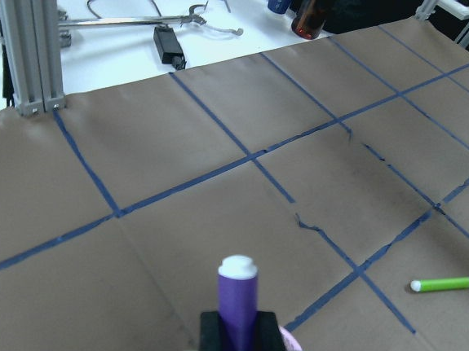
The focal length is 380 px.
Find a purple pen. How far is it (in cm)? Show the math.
Location: (237, 272)
Endpoints: (223, 322), (254, 322)
Size in the image = 254 - 223 = 31 px
Real size: about 1.2 cm
Depth = focal length * real size / size in the image = 380 * 1.2 / 31 = 14.7 cm
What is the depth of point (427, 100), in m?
0.884
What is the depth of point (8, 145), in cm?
52.3
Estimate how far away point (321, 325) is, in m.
0.466
